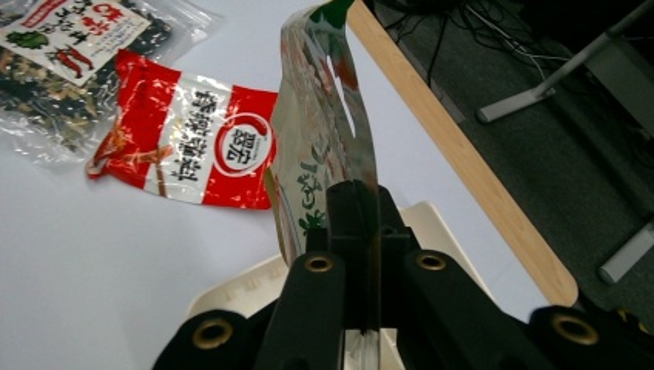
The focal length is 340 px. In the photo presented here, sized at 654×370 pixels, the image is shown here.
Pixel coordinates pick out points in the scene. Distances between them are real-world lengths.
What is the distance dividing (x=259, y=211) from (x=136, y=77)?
19.5 centimetres

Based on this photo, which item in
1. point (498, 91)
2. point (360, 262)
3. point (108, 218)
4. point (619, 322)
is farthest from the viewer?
point (498, 91)

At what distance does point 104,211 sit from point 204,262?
0.107 m

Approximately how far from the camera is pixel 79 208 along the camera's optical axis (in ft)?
1.037

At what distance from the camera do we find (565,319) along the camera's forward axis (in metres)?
0.056

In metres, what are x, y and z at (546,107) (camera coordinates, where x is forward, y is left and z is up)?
(1.614, -1.068, 0.378)

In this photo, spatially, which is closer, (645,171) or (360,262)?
(360,262)

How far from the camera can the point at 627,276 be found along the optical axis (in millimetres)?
1340

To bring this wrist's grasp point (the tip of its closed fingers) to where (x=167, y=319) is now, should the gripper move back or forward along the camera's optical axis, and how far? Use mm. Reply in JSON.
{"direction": "forward", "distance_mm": 188}

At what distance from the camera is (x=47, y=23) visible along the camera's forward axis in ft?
1.175

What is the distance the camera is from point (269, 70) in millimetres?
439

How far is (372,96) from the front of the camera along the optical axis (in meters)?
0.467

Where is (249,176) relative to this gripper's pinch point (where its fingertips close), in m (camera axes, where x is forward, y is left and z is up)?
(0.249, 0.092, 0.016)

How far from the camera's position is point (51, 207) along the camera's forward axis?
0.310 metres

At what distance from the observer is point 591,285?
4.207ft

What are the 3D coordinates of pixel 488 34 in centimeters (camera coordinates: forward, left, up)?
(173.4, -84.1, 78.3)

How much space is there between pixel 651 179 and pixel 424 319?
2.182 m

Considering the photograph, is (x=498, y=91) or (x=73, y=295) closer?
(x=73, y=295)

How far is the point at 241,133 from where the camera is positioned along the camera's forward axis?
0.389 meters

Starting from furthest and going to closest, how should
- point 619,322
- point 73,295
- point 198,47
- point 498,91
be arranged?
point 498,91 → point 619,322 → point 198,47 → point 73,295

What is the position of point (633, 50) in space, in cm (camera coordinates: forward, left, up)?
(126.3, -116.0, 51.1)

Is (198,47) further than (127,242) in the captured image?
Yes

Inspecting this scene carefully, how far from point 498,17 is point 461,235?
186.7 cm

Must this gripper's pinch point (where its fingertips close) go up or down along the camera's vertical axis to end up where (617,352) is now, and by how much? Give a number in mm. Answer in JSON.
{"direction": "down", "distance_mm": 18}

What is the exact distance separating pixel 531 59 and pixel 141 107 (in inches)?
77.02

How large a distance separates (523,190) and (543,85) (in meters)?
0.528

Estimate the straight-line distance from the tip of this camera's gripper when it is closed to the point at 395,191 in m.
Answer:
0.314
